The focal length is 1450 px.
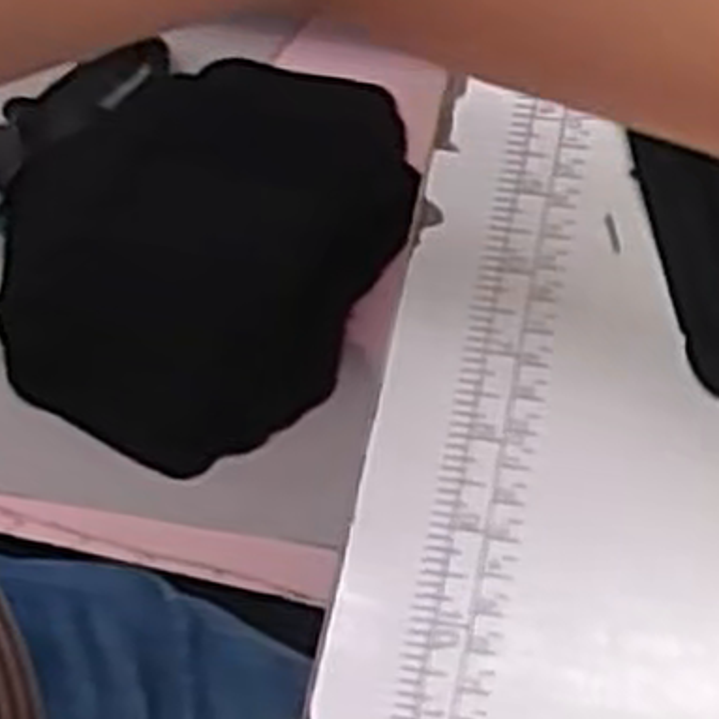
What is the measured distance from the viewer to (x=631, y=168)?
405mm

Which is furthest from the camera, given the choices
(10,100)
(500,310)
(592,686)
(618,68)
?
(10,100)

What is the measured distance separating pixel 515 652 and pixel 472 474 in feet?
0.156

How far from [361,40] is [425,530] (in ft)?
1.920

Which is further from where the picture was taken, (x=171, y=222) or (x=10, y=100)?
(x=10, y=100)

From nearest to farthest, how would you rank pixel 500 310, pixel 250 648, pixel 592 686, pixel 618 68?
pixel 618 68 → pixel 592 686 → pixel 500 310 → pixel 250 648

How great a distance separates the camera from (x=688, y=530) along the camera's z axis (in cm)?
36.2

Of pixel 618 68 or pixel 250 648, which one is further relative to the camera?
pixel 250 648

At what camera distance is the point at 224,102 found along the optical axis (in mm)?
852

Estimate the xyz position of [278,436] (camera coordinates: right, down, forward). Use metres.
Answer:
(-0.044, 0.042, 0.798)

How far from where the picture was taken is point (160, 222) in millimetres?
794

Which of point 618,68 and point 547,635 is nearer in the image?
point 618,68

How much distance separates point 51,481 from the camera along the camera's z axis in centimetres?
80.1

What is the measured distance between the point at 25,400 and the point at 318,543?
18.3 centimetres

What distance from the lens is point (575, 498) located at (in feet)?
1.205

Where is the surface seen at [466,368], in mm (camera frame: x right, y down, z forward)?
(29, 2, 385)

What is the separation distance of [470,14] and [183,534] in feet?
1.679

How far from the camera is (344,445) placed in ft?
2.583

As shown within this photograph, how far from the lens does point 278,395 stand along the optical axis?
799 mm

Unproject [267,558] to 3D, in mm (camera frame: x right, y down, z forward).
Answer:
(-49, 106, 770)

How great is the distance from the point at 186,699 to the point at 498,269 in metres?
0.228

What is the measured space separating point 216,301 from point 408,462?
43.6 cm

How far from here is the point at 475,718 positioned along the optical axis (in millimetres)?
345
